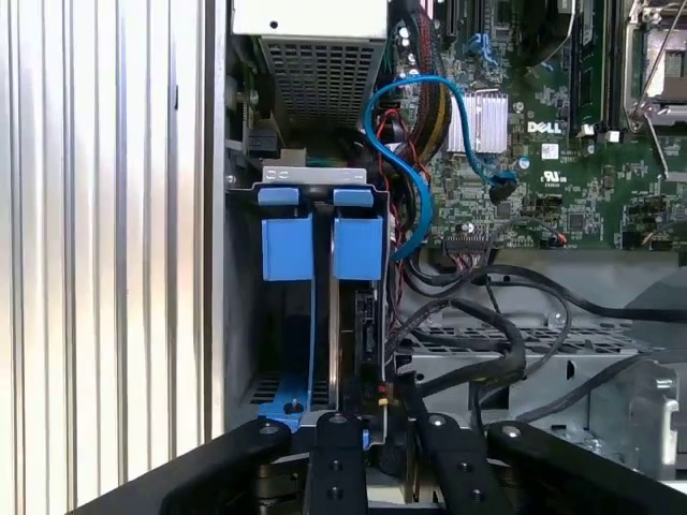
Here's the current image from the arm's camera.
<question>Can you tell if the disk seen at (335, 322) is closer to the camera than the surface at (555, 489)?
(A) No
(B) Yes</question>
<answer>(A)</answer>
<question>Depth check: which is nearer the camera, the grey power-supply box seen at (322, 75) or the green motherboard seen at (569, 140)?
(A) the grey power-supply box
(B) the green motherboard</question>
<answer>(A)</answer>
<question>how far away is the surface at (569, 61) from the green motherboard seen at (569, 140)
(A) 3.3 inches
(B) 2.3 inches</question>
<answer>(B)</answer>
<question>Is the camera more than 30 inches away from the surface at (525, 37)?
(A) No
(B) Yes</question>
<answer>(A)</answer>
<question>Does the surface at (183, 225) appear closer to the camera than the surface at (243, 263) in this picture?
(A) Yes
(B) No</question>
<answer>(B)</answer>
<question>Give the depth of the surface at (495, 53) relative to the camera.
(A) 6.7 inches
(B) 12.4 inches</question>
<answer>(B)</answer>
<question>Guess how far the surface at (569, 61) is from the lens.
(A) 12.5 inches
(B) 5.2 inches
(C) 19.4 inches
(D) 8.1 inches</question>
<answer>(A)</answer>
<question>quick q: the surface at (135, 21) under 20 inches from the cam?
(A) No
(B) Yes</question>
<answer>(B)</answer>
